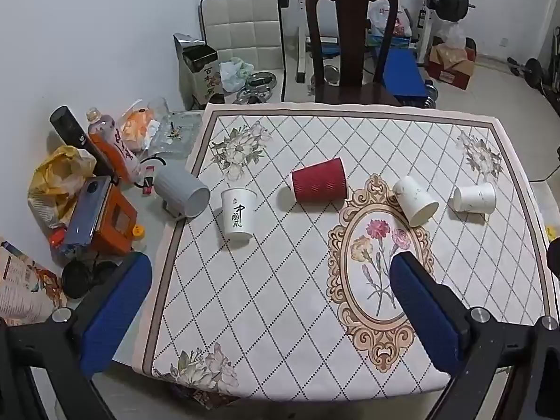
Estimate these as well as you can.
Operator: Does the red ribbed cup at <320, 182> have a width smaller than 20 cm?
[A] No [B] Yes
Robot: B
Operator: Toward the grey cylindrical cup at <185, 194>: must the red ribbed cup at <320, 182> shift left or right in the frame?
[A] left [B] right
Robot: A
